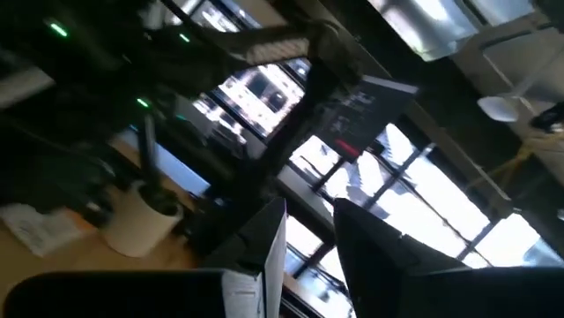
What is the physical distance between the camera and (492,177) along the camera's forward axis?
11.142 feet

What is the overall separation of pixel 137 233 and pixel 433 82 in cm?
354.2

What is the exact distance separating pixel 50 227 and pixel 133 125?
166mm

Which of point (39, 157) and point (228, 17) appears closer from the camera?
point (39, 157)

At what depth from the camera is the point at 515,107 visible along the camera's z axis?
278.1 cm

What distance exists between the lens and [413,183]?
342.1 cm

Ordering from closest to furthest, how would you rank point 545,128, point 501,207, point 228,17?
point 228,17
point 545,128
point 501,207

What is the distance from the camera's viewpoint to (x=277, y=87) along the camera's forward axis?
9.602 feet

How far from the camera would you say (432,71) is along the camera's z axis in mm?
3219

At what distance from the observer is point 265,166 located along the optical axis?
506mm

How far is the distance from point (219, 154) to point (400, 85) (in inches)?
23.52

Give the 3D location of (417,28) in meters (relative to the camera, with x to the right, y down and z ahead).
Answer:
(1.354, -1.380, 2.981)

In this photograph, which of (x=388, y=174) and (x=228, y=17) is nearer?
(x=228, y=17)

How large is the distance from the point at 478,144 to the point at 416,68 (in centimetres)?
117.2

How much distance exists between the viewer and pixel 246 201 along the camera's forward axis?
51.2 centimetres

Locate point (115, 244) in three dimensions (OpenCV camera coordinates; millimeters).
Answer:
(-223, 108, 366)

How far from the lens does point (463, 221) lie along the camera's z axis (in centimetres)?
349.2
